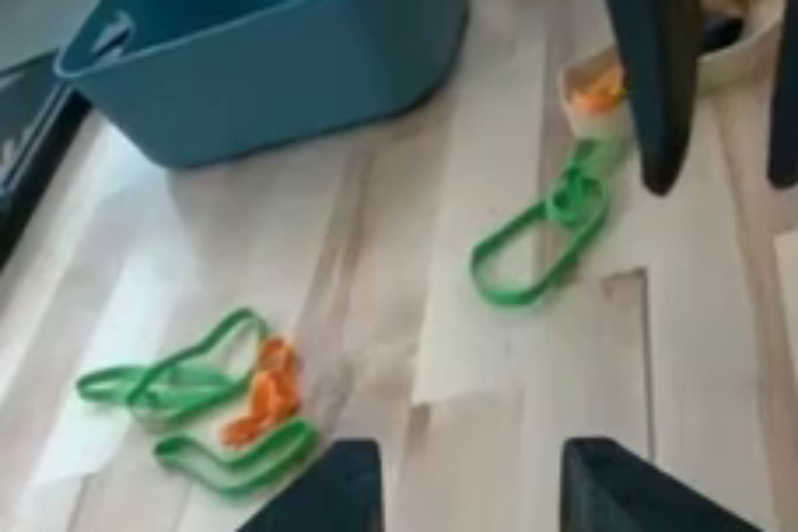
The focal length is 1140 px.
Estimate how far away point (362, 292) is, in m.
0.468
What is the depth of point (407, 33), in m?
0.530
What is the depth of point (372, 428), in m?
0.407
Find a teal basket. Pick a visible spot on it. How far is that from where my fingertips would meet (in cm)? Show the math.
Where the fingertips would meet: pixel (476, 485), depth ≈ 11.0 cm
Teal basket: pixel (239, 61), depth ≈ 53.8 cm
Forward = object depth - fingertip depth = 53.8 - 11.0 = 42.8 cm
Right of the fingertips ≈ -7.2 cm
Down from the fingertips ≈ -12.6 cm
Total distance = √(forward² + right² + down²) = √(42.8² + (-7.2)² + (-12.6)²) = 45.2 cm
